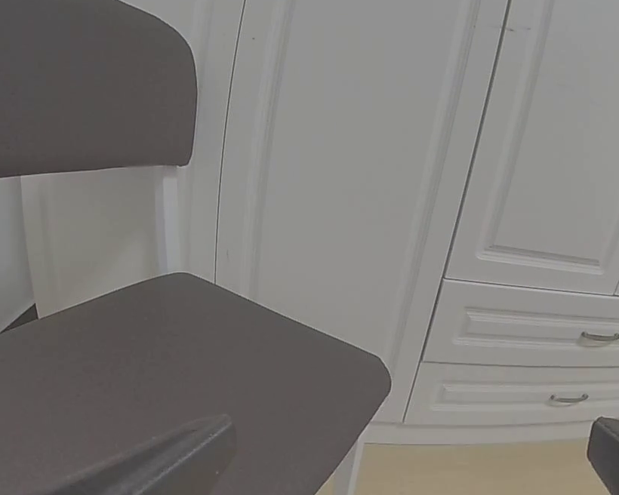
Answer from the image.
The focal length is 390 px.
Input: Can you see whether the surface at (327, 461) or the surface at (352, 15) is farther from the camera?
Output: the surface at (352, 15)
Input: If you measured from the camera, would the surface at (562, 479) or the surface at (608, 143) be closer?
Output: the surface at (608, 143)
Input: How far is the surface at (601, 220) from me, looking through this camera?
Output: 0.604 metres
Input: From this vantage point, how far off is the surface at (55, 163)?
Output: 0.412 metres
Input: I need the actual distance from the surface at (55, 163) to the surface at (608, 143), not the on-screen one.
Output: 0.834 metres
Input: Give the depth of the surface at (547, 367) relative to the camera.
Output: 0.727 metres
